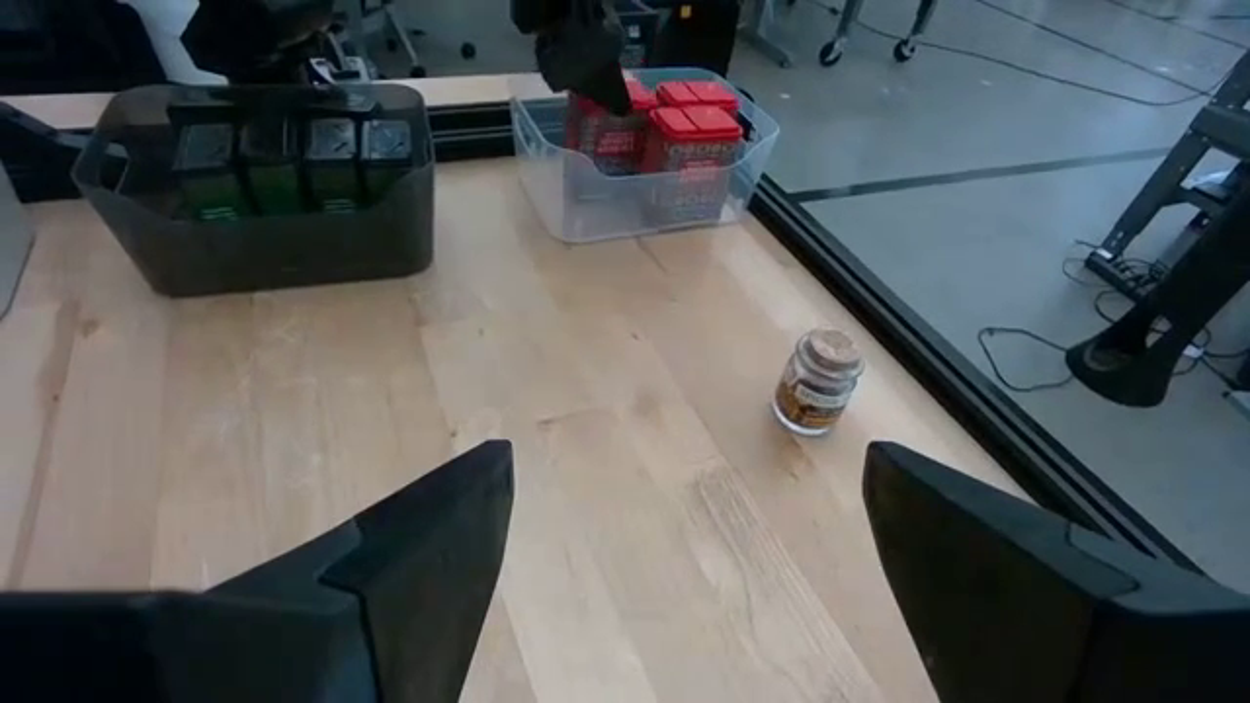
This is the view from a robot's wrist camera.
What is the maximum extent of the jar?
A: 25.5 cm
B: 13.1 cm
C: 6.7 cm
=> C: 6.7 cm
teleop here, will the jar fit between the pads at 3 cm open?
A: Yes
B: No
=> B: No
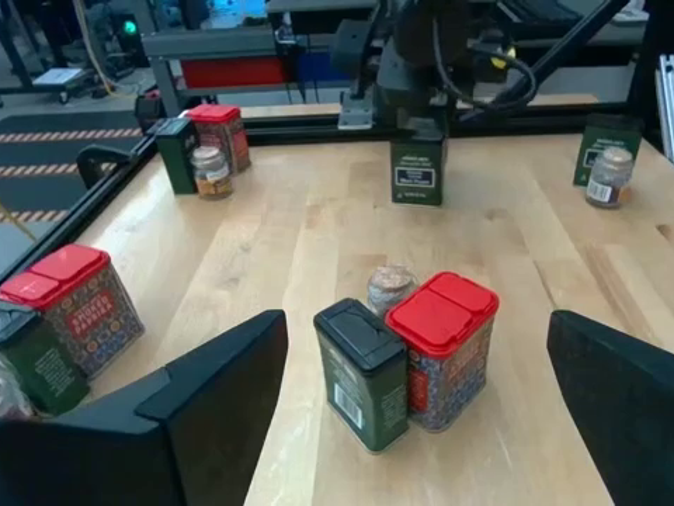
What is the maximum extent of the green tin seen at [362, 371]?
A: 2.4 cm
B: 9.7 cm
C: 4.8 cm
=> B: 9.7 cm
